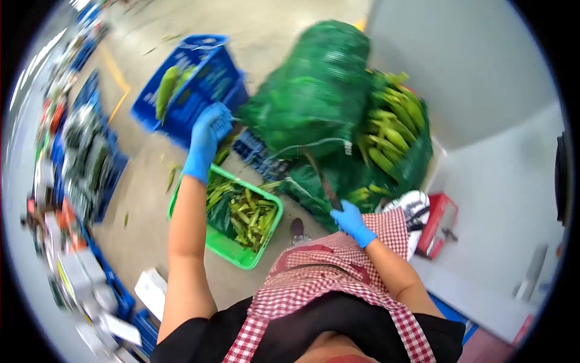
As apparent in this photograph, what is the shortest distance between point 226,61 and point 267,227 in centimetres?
109.0

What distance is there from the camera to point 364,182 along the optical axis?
918mm

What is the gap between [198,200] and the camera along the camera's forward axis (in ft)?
1.098

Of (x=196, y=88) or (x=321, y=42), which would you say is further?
(x=196, y=88)

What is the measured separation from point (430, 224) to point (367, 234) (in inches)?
28.57

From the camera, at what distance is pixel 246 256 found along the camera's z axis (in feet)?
3.620

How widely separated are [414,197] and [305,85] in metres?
0.550

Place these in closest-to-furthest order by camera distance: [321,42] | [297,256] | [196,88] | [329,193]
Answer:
[329,193] < [297,256] < [321,42] < [196,88]

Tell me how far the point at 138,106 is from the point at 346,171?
1.392 m

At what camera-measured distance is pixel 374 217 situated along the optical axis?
53.7 cm

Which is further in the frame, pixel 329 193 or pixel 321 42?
pixel 321 42

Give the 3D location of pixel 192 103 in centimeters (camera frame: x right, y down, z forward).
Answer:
(-53.1, -42.8, 89.1)

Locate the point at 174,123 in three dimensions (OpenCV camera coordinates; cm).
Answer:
(-60.6, -30.5, 84.1)

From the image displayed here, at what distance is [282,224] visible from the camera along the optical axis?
4.408 ft

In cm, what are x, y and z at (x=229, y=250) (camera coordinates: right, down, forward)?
(-35.5, 43.9, 106.1)

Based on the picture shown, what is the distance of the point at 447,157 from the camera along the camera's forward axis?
1.382 m

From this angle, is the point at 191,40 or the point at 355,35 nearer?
the point at 355,35

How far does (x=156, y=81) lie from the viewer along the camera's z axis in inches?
35.91

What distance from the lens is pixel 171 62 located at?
927mm

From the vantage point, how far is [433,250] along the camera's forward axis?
29.68 inches

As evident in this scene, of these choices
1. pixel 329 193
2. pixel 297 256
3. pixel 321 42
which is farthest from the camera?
pixel 321 42

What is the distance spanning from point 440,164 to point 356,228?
147.2cm

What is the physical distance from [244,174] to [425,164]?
1.275 metres
